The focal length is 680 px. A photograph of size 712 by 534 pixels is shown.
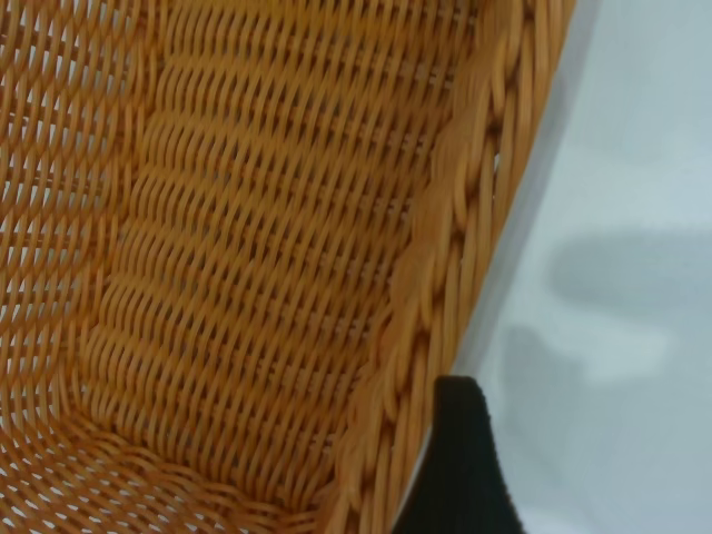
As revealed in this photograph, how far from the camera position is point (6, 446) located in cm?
26.4

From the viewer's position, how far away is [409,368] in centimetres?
16.4

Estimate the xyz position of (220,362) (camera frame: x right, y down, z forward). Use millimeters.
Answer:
(-56, 34, 268)

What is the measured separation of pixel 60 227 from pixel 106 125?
0.044 m

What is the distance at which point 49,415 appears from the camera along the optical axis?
282 mm

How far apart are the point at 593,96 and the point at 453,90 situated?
4.6 centimetres

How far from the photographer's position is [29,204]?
0.842 feet

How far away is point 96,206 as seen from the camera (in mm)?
274

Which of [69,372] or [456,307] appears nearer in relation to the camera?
[456,307]

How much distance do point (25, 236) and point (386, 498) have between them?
17.6cm

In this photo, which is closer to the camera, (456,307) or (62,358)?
(456,307)

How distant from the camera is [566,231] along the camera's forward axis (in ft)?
0.732

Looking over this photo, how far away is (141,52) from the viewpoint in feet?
0.876

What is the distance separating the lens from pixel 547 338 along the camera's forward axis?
0.226 meters

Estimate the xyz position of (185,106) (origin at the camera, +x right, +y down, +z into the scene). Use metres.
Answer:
(-0.069, -0.066, 0.268)

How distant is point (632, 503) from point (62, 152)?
0.774ft
